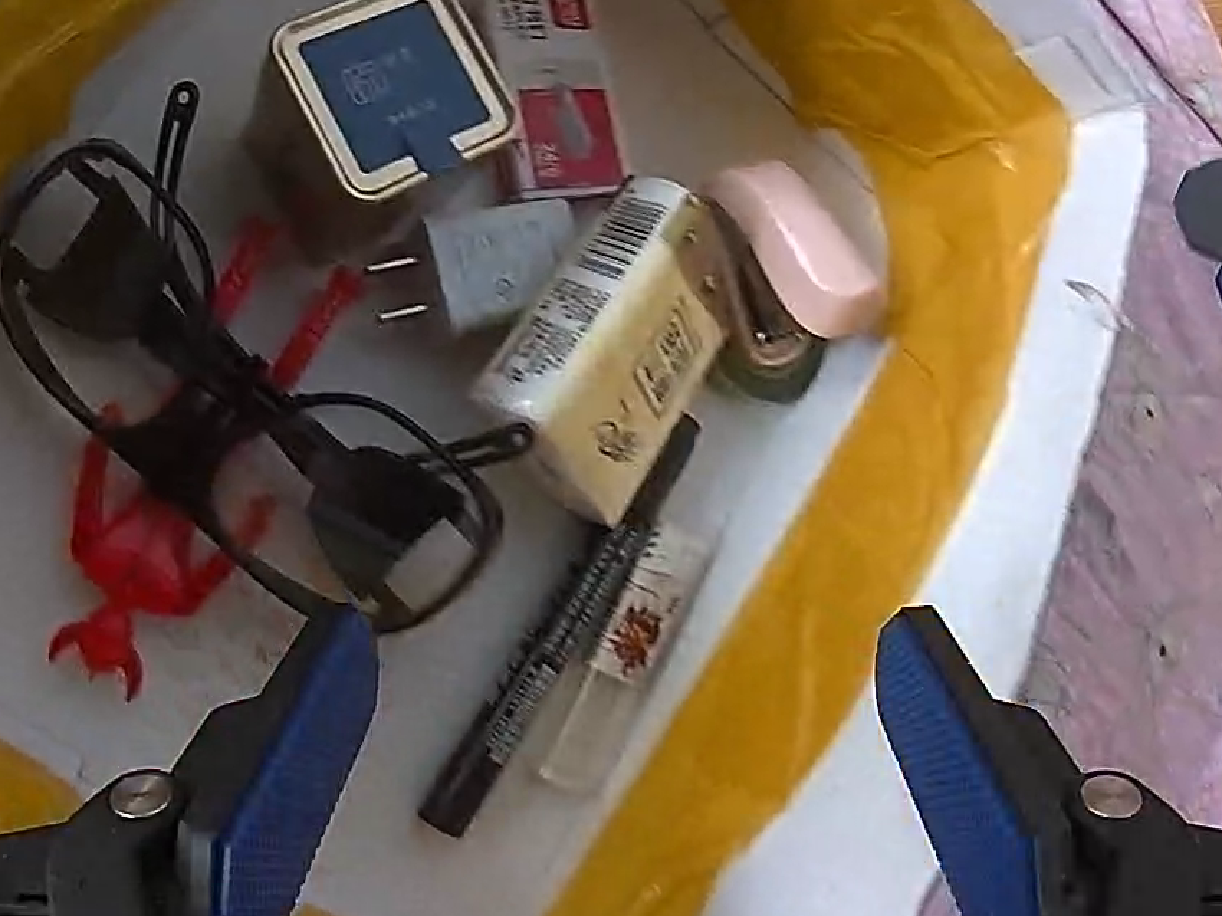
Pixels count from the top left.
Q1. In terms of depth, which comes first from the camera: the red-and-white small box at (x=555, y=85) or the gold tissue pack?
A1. gold tissue pack

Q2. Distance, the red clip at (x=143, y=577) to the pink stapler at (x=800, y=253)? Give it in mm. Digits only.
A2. 189

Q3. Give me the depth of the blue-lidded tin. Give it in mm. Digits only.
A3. 183

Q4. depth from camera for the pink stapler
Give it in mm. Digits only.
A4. 241

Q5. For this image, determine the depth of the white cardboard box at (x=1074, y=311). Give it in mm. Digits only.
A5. 200

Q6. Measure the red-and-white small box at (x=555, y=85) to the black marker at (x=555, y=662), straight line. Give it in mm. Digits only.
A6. 161

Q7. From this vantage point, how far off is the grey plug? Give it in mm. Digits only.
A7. 221

